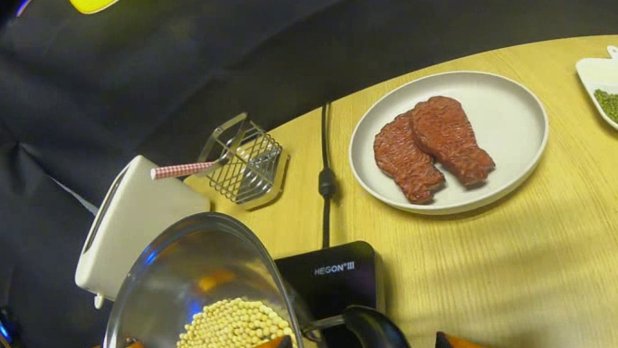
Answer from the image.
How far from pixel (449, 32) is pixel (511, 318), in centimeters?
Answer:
43.0 cm
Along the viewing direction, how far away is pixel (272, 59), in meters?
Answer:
0.441 m
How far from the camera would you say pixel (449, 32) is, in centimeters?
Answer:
35.7 cm
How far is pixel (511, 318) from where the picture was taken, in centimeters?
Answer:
13.6 cm
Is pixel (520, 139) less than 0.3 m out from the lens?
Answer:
yes
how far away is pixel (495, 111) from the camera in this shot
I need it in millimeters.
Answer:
258 mm
